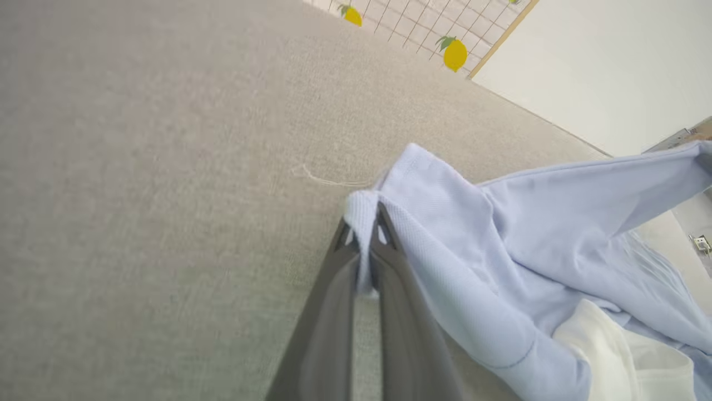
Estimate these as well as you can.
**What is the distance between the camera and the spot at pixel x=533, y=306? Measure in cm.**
The range from the camera to the spot at pixel x=533, y=306 is 20.7cm.

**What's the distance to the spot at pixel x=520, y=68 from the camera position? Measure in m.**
The z-distance from the camera to the spot at pixel x=520, y=68 is 1.027m.

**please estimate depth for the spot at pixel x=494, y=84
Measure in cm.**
The spot at pixel x=494, y=84 lies at roughly 108.3cm from the camera.

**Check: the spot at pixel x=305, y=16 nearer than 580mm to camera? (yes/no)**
yes

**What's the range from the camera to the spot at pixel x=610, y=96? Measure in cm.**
The spot at pixel x=610, y=96 lies at roughly 107.9cm from the camera.

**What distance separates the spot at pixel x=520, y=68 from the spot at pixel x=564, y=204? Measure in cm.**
Taking depth into account, the spot at pixel x=520, y=68 and the spot at pixel x=564, y=204 are 103.5cm apart.

